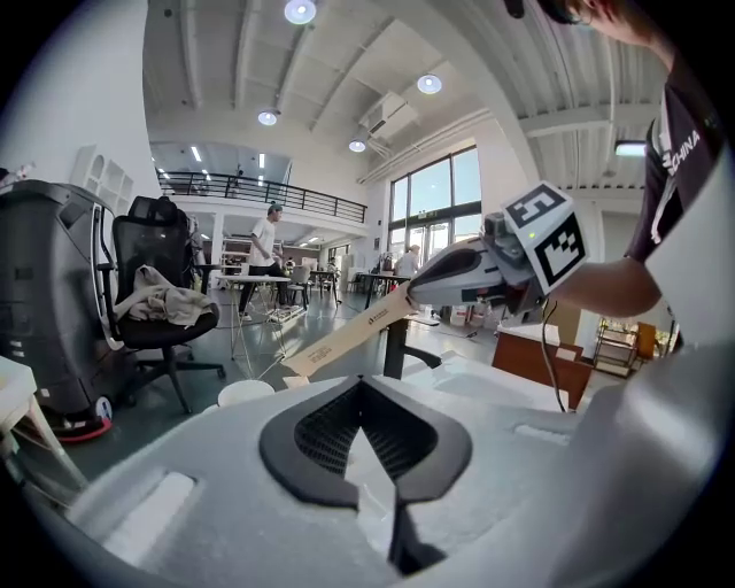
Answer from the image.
point (332, 213) depth estimate ... 6.09 m
point (340, 164) z-depth ... 5.74 m
sensor-to-long tan toothbrush box @ (345, 334) distance ... 0.23 m
point (345, 160) compared to point (236, 159), nearer ... point (236, 159)
